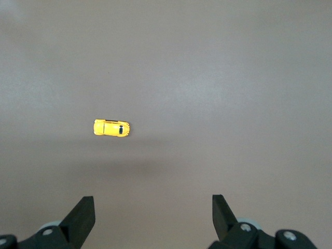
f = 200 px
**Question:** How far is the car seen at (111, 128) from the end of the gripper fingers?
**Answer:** 440 mm

